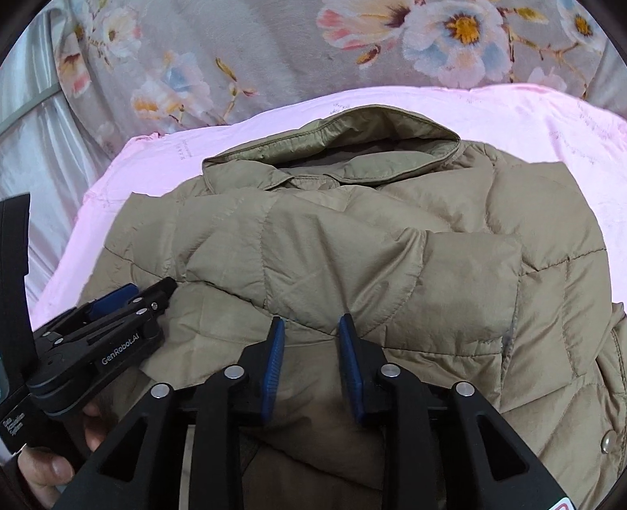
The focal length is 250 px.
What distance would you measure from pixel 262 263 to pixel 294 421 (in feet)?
0.272

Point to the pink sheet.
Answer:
(513, 122)

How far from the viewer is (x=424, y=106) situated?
290 mm

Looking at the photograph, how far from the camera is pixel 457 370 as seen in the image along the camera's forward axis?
0.272 ft

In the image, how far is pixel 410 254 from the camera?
0.111m

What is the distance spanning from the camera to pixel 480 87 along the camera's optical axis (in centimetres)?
31.8

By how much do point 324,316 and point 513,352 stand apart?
0.299 ft

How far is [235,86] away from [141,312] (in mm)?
505

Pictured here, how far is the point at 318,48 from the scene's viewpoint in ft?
1.113

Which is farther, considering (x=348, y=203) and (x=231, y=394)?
(x=348, y=203)

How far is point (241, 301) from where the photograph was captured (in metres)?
0.138

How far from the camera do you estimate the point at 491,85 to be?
30.5 centimetres

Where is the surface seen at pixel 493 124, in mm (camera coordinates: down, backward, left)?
(-183, -241, -248)

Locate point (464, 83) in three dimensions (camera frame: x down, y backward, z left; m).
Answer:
(-0.337, -0.330, -0.293)

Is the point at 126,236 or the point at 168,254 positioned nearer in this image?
the point at 168,254

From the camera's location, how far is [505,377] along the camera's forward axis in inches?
2.81

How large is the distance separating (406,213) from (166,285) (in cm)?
16.9

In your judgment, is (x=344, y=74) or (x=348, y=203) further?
(x=344, y=74)
